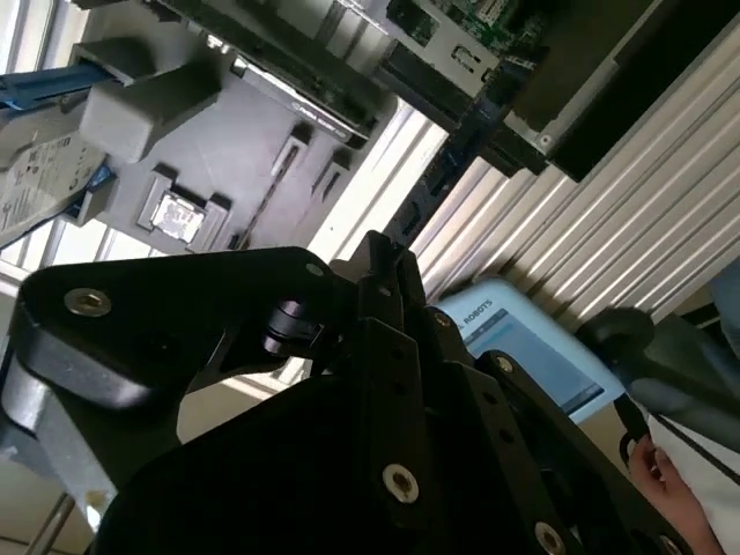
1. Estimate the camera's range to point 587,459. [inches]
3.5 inches
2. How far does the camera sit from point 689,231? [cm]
41.4 centimetres
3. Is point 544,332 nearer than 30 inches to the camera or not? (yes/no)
yes
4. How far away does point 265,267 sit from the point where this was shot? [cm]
10.3 centimetres
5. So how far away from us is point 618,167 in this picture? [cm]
37.6 centimetres
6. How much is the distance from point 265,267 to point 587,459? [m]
0.078 metres
